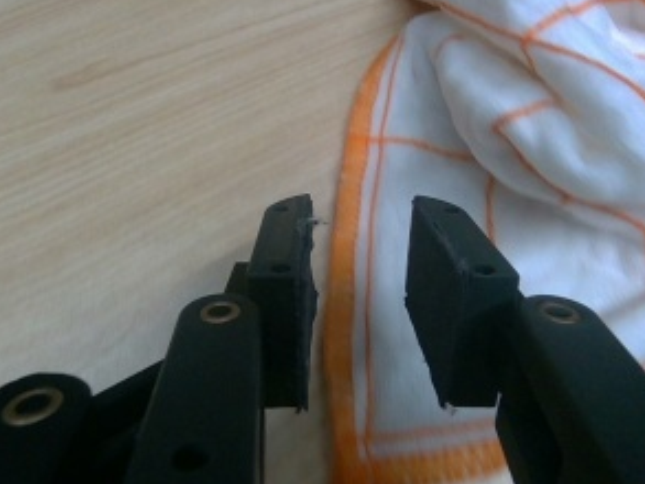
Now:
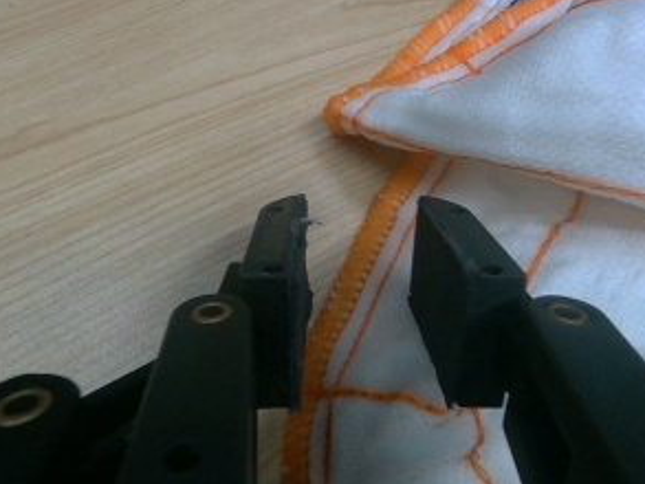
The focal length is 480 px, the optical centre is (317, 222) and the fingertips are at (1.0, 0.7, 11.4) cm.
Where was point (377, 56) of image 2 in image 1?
[365, 4]
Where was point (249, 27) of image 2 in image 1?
out of view
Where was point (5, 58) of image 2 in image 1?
[72, 17]
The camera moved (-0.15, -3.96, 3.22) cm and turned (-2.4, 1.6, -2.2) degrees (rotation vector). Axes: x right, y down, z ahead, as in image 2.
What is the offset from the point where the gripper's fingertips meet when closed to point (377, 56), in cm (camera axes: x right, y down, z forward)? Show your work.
In image 1: (365, 4)
Lens distortion: small
Corrected for the turn = (365, 4) rotated by (2.4, -1.6, 2.2) degrees = (361, -18)
Shift in y = -18 - 56 = -74 px
Pixels from centre = -18 - 222 = -240 px
Depth = (focal length · move down - pixels from centre · move ahead) / shift = (480 · (-3.96) - (-240) · 3.22) / (-74) = (-1900.8 - (-772.8)) / (-74) = -1128 / (-74) = 15.2 cm
Right of the camera = (x - centre x) · depth / focal length = (377 - 317) · 15.2 / 480 = 1.9 cm
Down from the camera = (y - centre y) · depth / focal length = (56 - 222) · 15.2 / 480 = -5.3 cm
From the fingertips = (right, down, depth) - fingertips = (1.9, -5.3, 15.2) - (1.0, 0.7, 11.4) = (0.9, -6.0, 3.8) cm
Is that point where the fingertips would close? no
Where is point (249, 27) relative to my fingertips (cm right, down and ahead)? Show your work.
In image 1: out of view, so can't triangulate
Depth ≈ 15.2 cm
Right of the camera = (x - centre x) · depth / focal length = (249 - 317) · 15.2 / 480 = -2.2 cm
Down from the camera = (y - centre y) · depth / focal length = (27 - 222) · 15.2 / 480 = -6.2 cm
From the fingertips = (right, down, depth) - fingertips = (-2.2, -6.2, 15.2) - (1.0, 0.7, 11.4) = (-3.2, -6.9, 3.8) cm
Is that point where the fingertips would close? no
